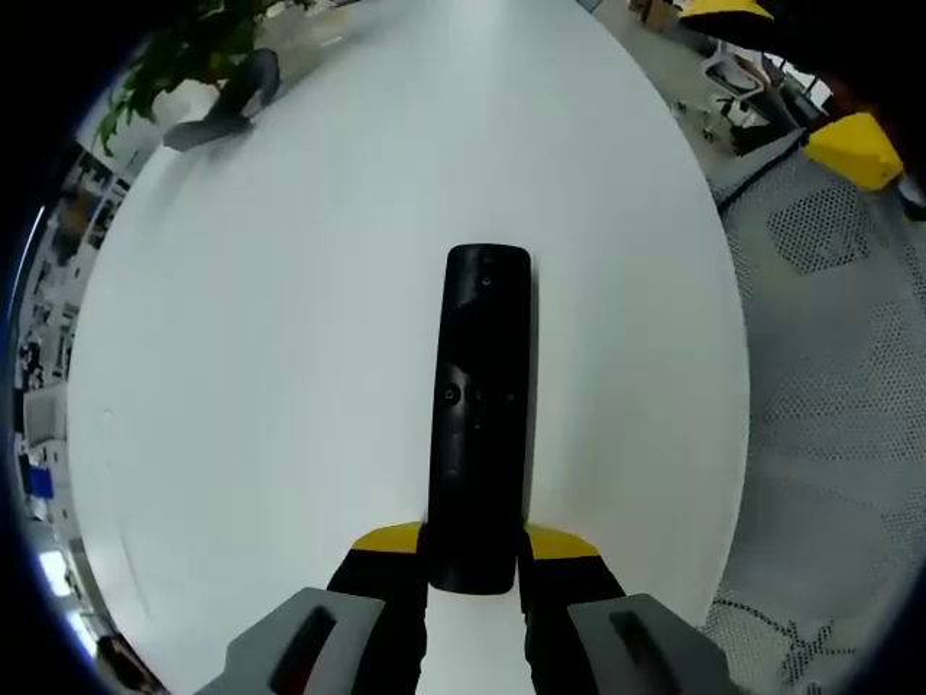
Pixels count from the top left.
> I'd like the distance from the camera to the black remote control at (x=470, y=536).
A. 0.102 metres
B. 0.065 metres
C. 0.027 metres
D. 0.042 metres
A
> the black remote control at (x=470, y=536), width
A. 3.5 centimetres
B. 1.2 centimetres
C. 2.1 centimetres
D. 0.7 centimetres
A
